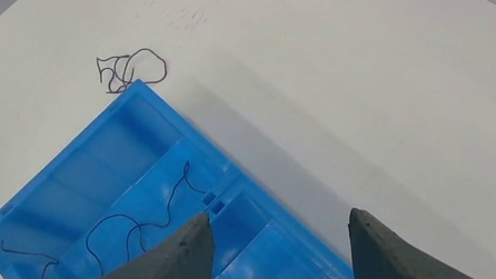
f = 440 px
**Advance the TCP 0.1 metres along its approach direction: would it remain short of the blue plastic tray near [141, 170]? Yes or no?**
yes

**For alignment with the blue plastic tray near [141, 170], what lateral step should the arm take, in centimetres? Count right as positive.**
-16.4

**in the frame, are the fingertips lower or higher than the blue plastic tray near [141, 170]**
lower

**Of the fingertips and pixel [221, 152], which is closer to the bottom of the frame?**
the fingertips

